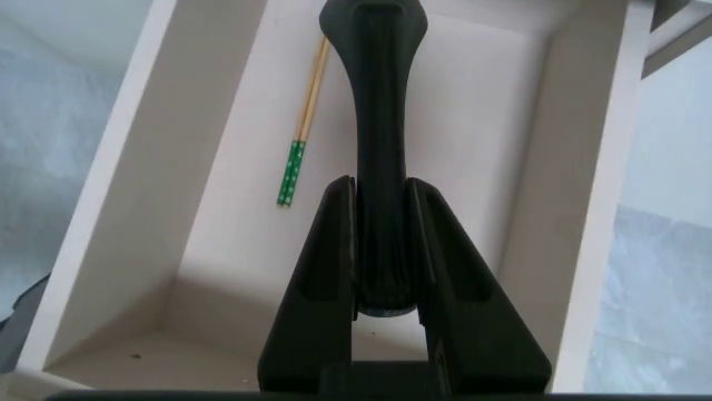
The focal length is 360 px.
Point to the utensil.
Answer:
(376,100)

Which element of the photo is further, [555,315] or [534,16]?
[534,16]

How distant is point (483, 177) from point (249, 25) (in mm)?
301

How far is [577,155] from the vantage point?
0.287 metres

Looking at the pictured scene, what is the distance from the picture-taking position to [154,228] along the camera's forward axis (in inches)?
12.65

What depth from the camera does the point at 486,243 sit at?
388mm

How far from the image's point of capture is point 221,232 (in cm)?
39.1

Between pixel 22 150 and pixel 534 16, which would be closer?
pixel 534 16

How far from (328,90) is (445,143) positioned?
0.470 ft

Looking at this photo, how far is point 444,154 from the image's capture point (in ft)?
1.315

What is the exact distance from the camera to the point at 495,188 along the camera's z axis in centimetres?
39.6

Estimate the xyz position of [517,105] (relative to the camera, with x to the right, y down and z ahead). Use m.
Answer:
(0.183, -0.107, 0.402)

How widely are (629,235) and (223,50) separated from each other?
81.0cm

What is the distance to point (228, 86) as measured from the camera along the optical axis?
378mm

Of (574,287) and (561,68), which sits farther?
(561,68)

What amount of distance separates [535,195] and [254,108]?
12.01 inches

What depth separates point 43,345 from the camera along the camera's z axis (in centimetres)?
24.8

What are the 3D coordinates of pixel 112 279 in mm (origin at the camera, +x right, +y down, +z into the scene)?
(-193, 62, 287)
